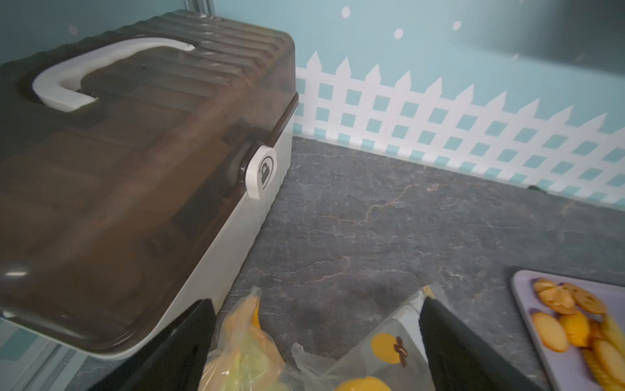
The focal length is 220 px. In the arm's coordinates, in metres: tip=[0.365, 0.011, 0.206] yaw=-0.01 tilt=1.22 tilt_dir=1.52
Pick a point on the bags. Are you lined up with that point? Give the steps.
Bags: pixel (243, 345)
Where the gripper would land if lowered vertically: (295, 370)
Offset right in the image ≈ -0.051 m
Offset up in the image ≈ 0.011 m
Image right, in the arm's axes = (cos(yaw), sin(yaw)) = (cos(-0.01), sin(-0.01)) = (1.000, -0.010)
Image up, in the arm's axes = (-sin(yaw), cos(yaw)) = (0.010, 1.000)
Move = offset right * image right + offset up * image up = -0.051 * (1.000, -0.010) + 0.011 * (0.010, 1.000) = (-0.051, 0.012) m
Goal = tip + move = (0.365, 0.011) + (-0.051, 0.012) = (0.314, 0.023) m
Length of the move = sqrt((-0.051)^2 + 0.012^2) = 0.052 m
Lined up (within 0.02 m)? 0.052 >= 0.02, so no
